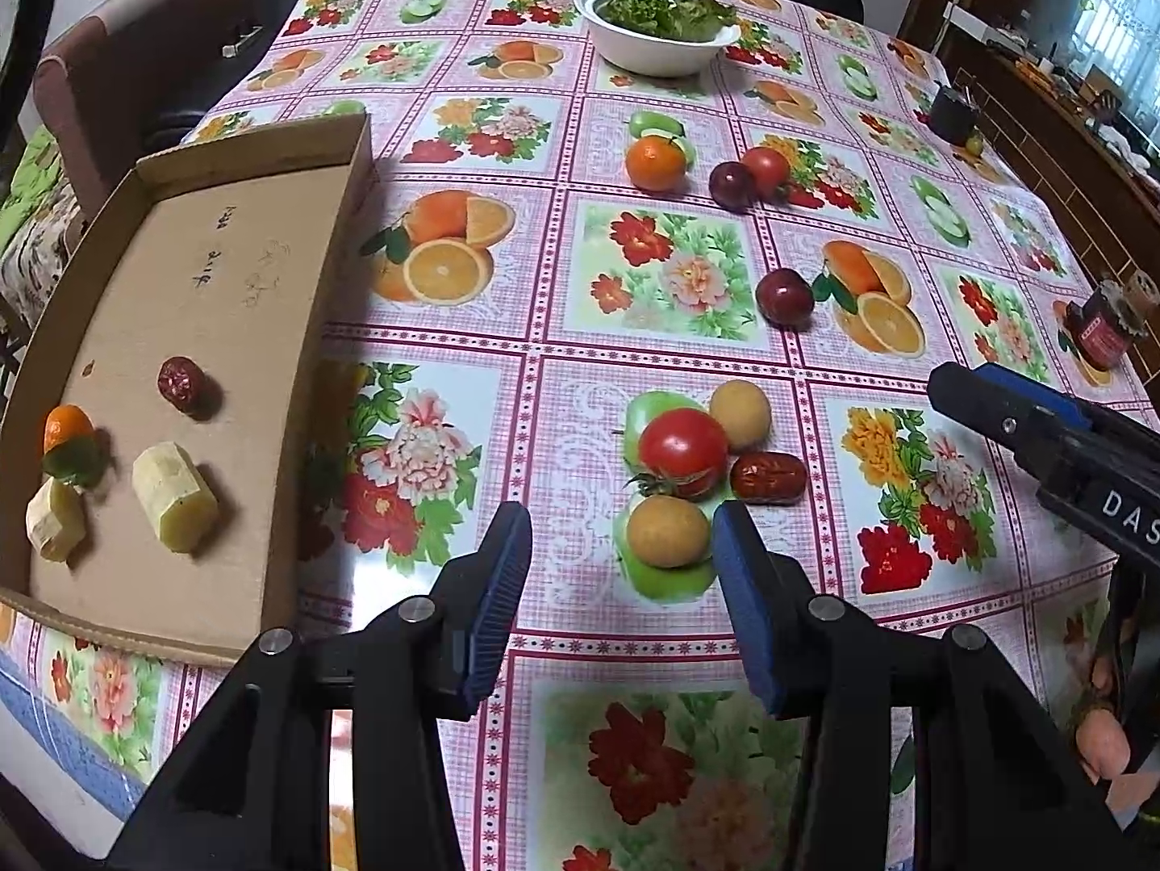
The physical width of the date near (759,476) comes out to 2.0cm.
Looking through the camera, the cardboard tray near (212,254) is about 20.9cm away.
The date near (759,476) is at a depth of 17.7cm.
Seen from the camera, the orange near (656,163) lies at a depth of 26.6cm.
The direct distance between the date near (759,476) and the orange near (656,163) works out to 18.6cm.
